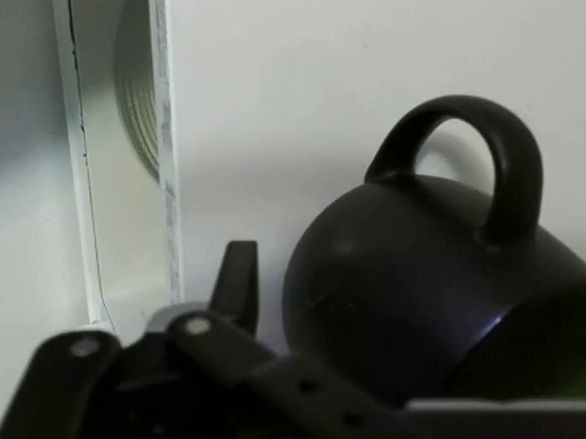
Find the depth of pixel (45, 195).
About 532 mm.
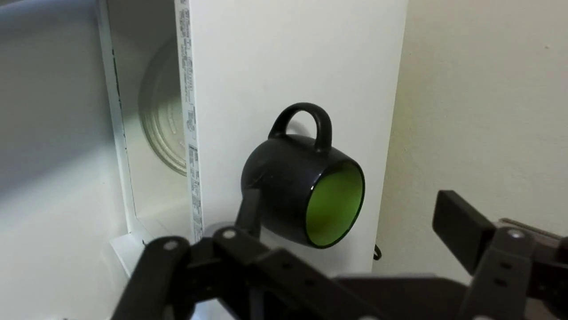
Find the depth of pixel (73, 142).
About 520 mm.
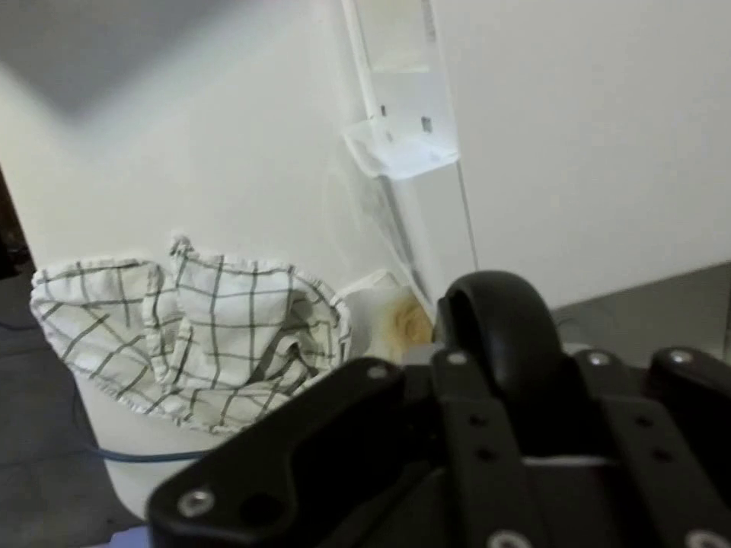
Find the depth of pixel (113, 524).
About 1595 mm.
